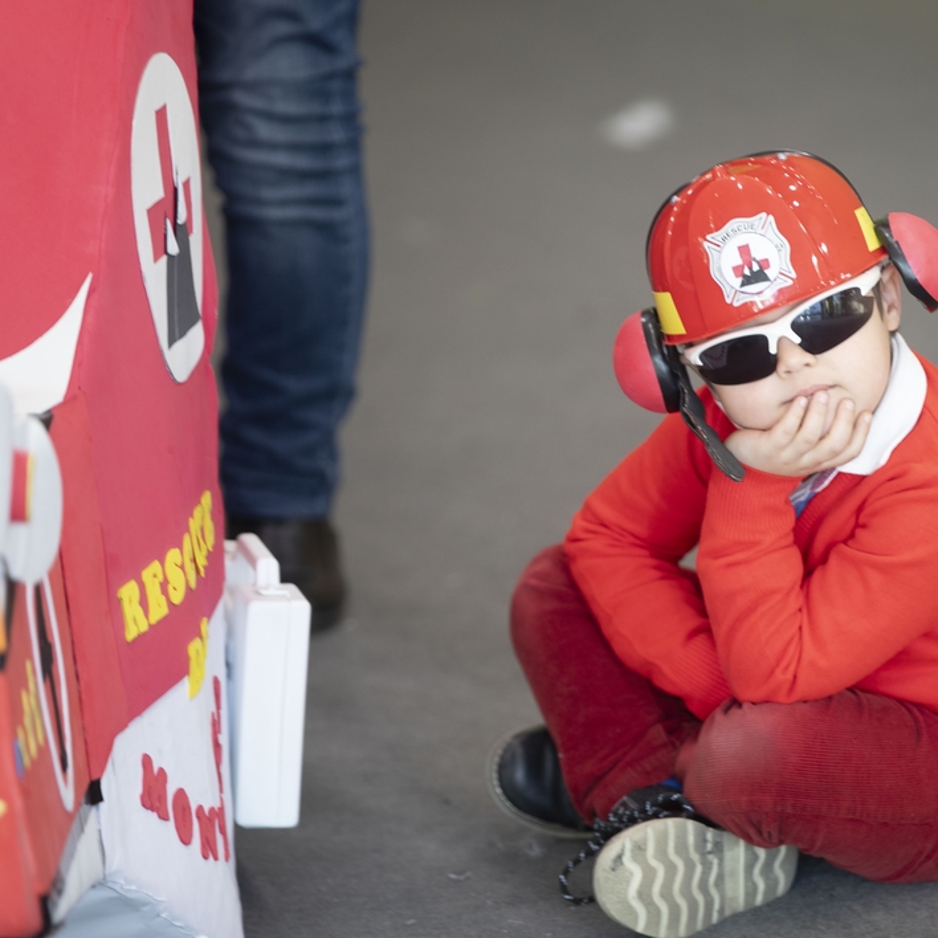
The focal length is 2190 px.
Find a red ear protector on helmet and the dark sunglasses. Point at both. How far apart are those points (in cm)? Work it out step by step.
Red ear protector on helmet: pixel (664, 383), depth ≈ 170.3 cm
Dark sunglasses: pixel (792, 326), depth ≈ 165.3 cm
Offset in the image plane ≈ 10.5 cm
Depth offset = 170.3 − 165.3 = 5.0 cm
Distance = √(offset in the image plane² + depth offset²) = √(10.5² + 5.0²) = 11.6 cm
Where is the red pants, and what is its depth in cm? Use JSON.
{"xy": [790, 757], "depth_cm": 168.1}
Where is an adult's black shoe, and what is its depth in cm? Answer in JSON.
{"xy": [302, 559], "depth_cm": 224.9}
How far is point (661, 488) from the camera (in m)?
1.887
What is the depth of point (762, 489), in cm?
170.5
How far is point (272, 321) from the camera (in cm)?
215.9
